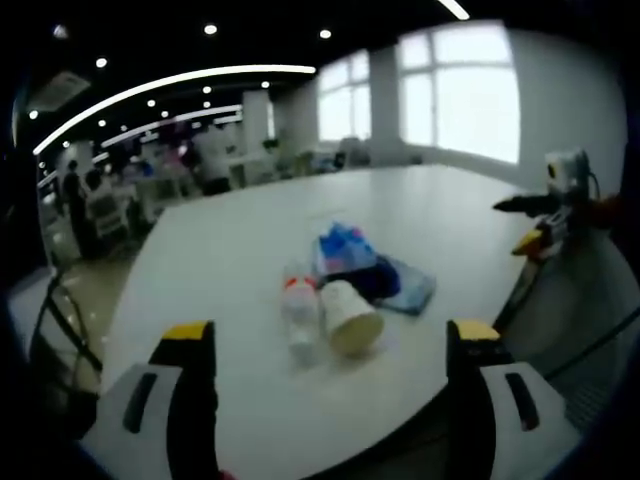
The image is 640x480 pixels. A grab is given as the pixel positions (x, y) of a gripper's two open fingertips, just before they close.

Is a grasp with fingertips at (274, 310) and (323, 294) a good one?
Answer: Yes

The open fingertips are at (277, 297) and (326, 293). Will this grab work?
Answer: Yes

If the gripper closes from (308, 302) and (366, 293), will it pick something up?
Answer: No

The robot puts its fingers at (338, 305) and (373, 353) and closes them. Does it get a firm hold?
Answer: No

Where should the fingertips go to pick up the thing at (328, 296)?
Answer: [[310, 318], [376, 307]]

